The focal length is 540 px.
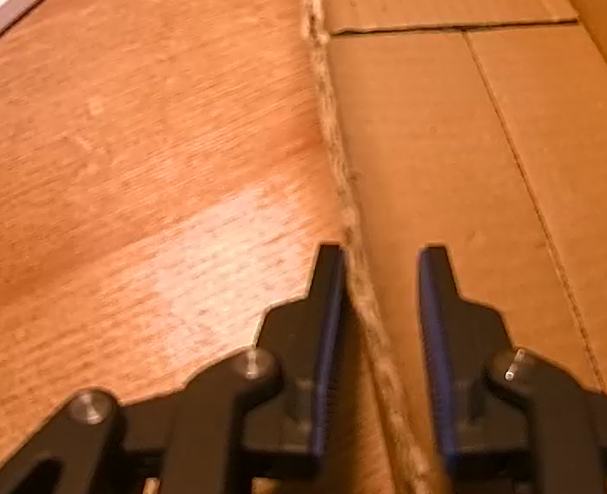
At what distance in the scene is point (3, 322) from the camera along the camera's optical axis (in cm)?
12.7

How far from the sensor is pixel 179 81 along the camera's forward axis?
16.6cm

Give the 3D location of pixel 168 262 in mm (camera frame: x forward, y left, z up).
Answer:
(138, 35, -5)

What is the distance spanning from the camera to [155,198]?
146 mm

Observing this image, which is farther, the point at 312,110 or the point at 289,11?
the point at 289,11

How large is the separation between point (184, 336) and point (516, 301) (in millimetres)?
84

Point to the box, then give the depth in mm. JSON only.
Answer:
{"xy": [556, 126], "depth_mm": 157}

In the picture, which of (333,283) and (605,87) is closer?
(333,283)

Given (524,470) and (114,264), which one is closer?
(524,470)

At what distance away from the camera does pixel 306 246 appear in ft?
0.464

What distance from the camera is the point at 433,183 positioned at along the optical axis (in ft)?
0.487

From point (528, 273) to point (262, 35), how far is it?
0.393 ft

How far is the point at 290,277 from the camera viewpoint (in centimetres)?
13.7

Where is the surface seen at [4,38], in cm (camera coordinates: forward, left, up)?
(17.5, 12.1, 7.3)

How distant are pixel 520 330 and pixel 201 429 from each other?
3.50 inches

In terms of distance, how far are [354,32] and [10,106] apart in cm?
12.5

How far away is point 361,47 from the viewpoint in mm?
172

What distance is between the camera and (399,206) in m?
0.145
